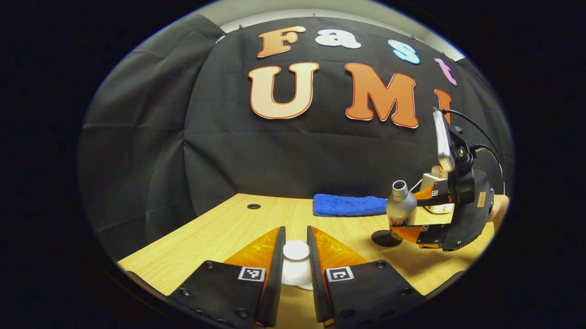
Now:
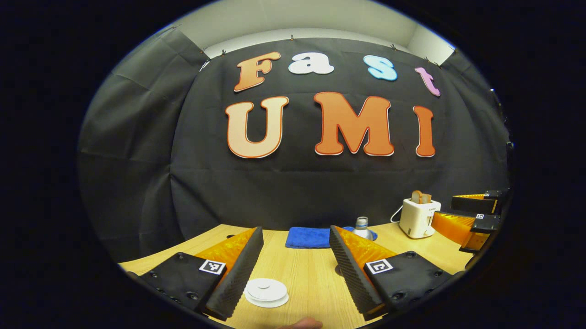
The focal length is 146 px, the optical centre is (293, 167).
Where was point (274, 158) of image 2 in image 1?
[303, 119]
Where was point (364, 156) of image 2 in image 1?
[392, 125]
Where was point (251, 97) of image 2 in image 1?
[277, 62]
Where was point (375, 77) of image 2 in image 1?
[400, 58]
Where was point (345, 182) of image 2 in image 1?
[374, 149]
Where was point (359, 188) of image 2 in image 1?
[386, 157]
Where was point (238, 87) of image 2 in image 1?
[262, 54]
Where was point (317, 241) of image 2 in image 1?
[346, 208]
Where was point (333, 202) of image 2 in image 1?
[360, 169]
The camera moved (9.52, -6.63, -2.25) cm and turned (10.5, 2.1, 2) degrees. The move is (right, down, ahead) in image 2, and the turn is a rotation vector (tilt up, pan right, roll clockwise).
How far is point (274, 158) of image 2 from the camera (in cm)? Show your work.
Same point in image 1: (303, 119)
Lens distortion: too large to triangulate
Estimated depth ≈ 62.7 cm
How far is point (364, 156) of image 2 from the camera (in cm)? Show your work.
Same point in image 1: (392, 125)
Lens distortion: too large to triangulate
Estimated depth ≈ 56.9 cm
